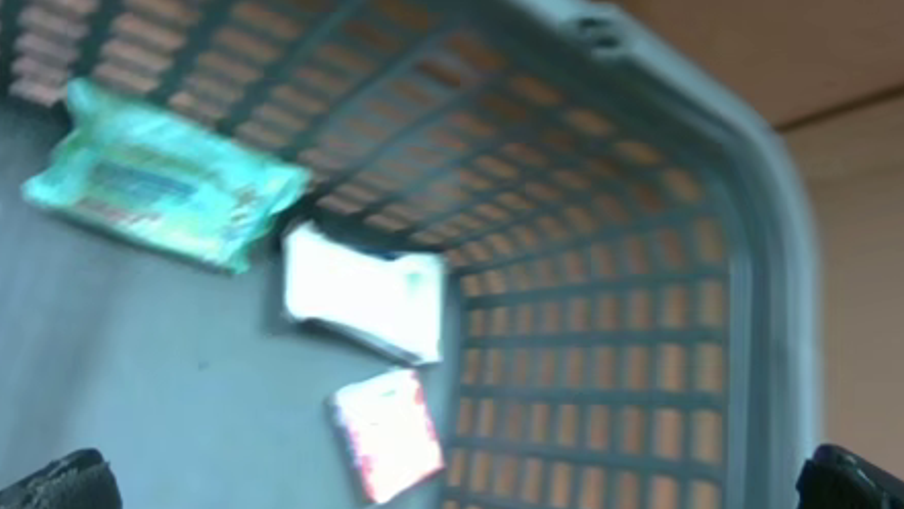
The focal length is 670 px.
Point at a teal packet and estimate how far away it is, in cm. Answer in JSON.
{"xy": [144, 176], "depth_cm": 34.5}
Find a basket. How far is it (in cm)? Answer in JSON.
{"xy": [307, 11], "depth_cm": 26.2}
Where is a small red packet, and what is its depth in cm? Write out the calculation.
Pixel: (381, 409)
Edges: (370, 380), (406, 489)
Size in pixels = √((406 − 370)² + (489 − 380)²) = 115 px
True size ≈ 7.4 cm
Depth = focal length × true size / size in pixels = 670 × 7.4 / 115 = 43.1 cm
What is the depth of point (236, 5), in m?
0.26
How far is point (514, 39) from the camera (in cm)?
26.3
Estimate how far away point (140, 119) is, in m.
0.33
